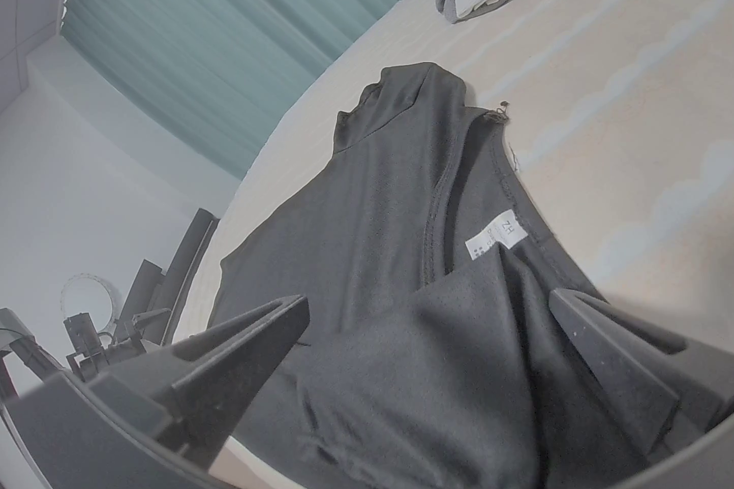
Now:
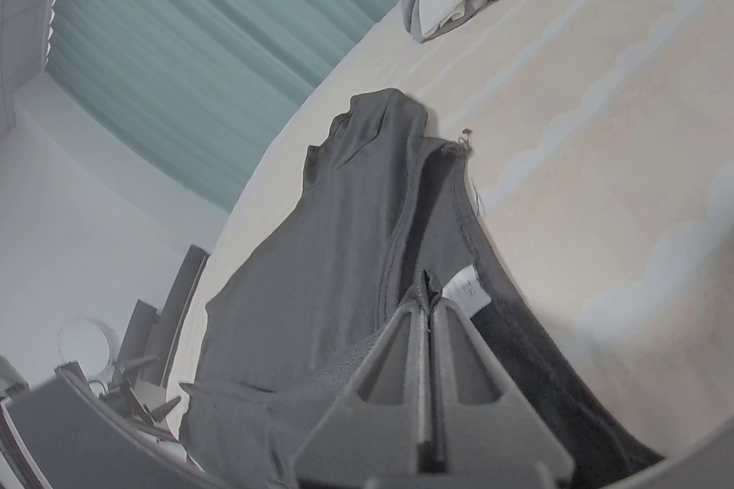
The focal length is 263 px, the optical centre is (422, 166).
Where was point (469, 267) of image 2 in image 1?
[508, 211]
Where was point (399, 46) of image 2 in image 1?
[429, 24]
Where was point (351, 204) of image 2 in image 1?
[389, 163]
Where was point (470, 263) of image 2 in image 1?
[509, 207]
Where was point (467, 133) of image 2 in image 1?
[505, 105]
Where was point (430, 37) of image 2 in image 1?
[464, 18]
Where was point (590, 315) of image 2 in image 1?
[609, 245]
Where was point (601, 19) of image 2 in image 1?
[627, 18]
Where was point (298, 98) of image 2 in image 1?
[315, 70]
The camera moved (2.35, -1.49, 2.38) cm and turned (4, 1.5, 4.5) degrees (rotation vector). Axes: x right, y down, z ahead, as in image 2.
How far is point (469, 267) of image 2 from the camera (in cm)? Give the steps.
Match in image 1: (508, 211)
Lens distortion: small
Without the rotation = (508, 211) rotated by (-4, -1.5, -4.5) degrees = (506, 223)
Parallax in y = 223 - 267 = -44 px
Pixels from centre = 223 - 166 = 57 px
Depth = (focal length * move down - pixels from centre * move ahead) / parallax = (263 * (-1.49) - 57 * 2.38) / (-44) = (-391.87 - 135.66) / (-44) = -527.53 / (-44) = 12.0 cm
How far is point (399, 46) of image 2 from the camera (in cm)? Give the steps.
Match in image 1: (429, 24)
Lens distortion: too large to triangulate
Depth by eye ~ 45.5 cm
